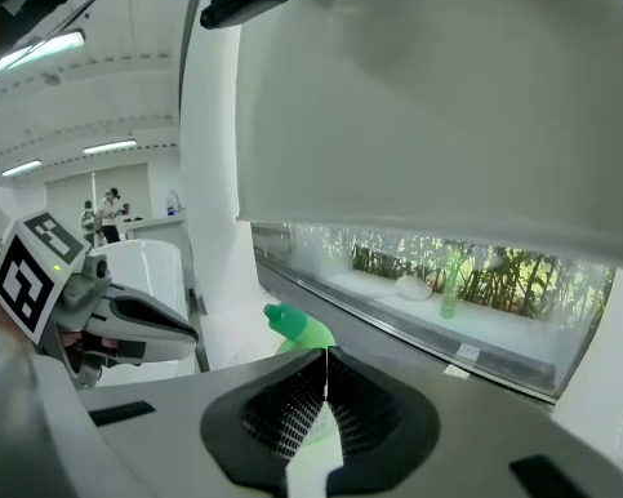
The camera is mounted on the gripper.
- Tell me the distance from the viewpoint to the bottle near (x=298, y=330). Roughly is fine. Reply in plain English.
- It's about 19 cm away.
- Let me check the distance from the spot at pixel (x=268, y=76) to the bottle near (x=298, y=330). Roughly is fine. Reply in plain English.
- It's about 48 cm.
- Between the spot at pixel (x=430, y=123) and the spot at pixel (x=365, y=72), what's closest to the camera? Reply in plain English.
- Pretty sure it's the spot at pixel (x=430, y=123).
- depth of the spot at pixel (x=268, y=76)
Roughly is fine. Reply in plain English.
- Depth: 33 cm.
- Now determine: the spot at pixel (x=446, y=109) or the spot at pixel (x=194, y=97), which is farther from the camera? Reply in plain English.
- the spot at pixel (x=194, y=97)
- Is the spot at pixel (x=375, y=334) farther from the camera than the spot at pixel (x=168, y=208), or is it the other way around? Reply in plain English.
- Looks like the spot at pixel (x=168, y=208).
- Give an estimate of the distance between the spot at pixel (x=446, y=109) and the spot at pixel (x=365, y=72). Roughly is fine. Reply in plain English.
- Somewhere around 10 cm.
